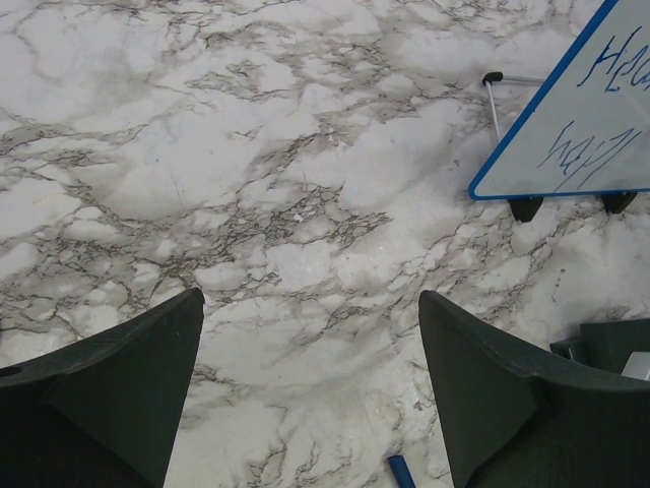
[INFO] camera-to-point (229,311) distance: 318 mm
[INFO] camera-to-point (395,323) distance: 359 mm
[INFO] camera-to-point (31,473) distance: 67 mm
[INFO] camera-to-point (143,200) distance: 316 mm
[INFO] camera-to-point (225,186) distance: 338 mm
